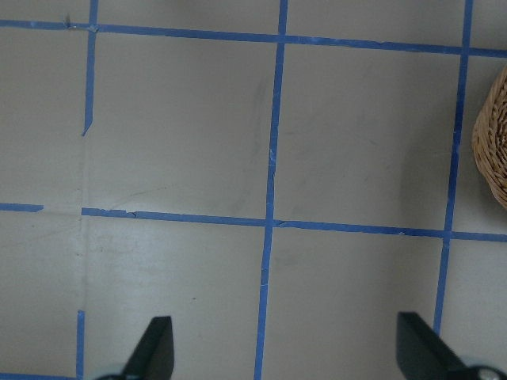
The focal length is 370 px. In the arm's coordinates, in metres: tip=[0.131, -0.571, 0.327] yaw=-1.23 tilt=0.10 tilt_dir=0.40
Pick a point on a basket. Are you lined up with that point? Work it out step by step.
Basket: at (489, 128)
Going straight down, the gripper lands at: (266, 230)
Offset right in the picture ≈ 0.245 m
Offset up in the picture ≈ 0.118 m
Picture right, in the arm's axes = (cos(yaw), sin(yaw)) = (cos(-1.23), sin(-1.23)) = (0.334, -0.942)
Picture up, in the arm's axes = (-sin(yaw), cos(yaw)) = (0.942, 0.334)
Move = offset right · picture right + offset up · picture up = 0.245 · (0.334, -0.942) + 0.118 · (0.942, 0.334) = (0.193, -0.191) m
Target = tip + move = (0.131, -0.571) + (0.193, -0.191) = (0.324, -0.762) m
Length of the move = √(0.193² + (-0.191)²) = 0.272 m
Lined up (within 0.02 m)? 0.272 ≥ 0.02, so no
